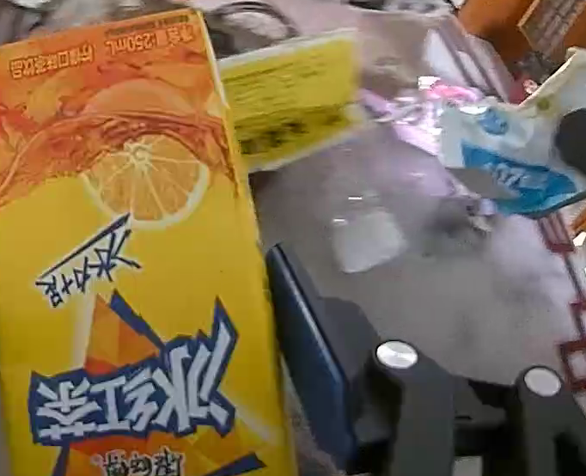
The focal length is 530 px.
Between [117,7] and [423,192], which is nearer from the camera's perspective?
[117,7]

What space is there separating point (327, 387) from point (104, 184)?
5.9 centimetres

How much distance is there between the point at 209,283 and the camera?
10.0 cm

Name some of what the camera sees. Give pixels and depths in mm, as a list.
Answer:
- yellow-orange cardboard drink carton (139, 294): 98 mm

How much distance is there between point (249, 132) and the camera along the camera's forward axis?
209mm

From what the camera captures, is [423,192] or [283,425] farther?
[423,192]

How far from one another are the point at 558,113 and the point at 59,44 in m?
0.154

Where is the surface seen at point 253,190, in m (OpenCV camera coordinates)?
(-0.020, -0.025, 0.274)

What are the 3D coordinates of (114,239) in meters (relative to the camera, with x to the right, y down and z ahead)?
(-0.035, 0.001, 0.100)

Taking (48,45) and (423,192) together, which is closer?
(48,45)

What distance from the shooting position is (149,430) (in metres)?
0.090

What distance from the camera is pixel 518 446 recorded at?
0.073 meters

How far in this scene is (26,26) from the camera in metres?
0.260

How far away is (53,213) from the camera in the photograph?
0.100 meters

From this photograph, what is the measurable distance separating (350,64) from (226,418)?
0.473 ft

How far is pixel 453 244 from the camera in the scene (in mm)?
327

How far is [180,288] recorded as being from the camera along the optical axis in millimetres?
99

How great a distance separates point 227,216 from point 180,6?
5.93 inches
